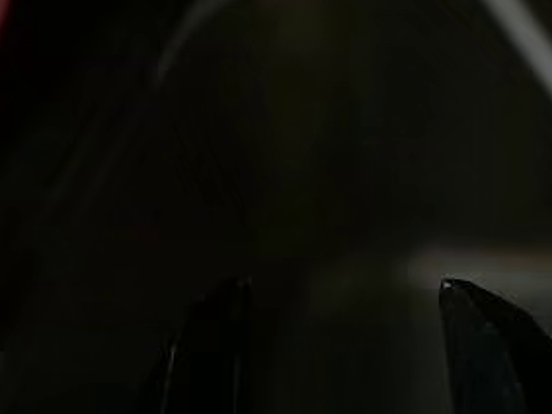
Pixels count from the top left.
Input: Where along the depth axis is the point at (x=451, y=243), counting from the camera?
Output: 38.6 centimeters
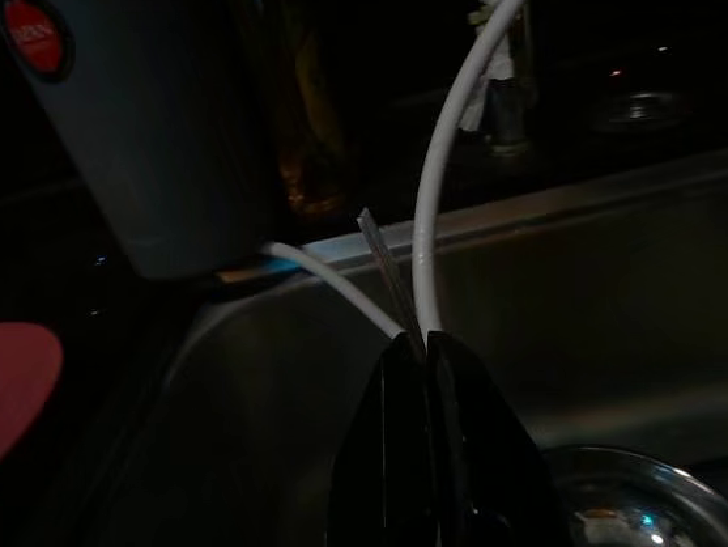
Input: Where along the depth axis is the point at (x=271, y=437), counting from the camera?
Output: 36.8 centimeters
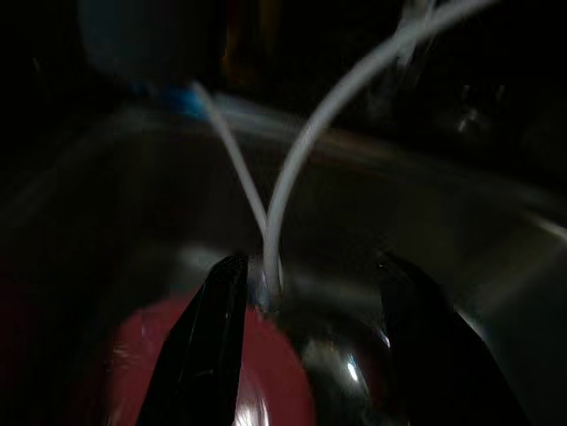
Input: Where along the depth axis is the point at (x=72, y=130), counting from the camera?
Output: 28.1 centimeters
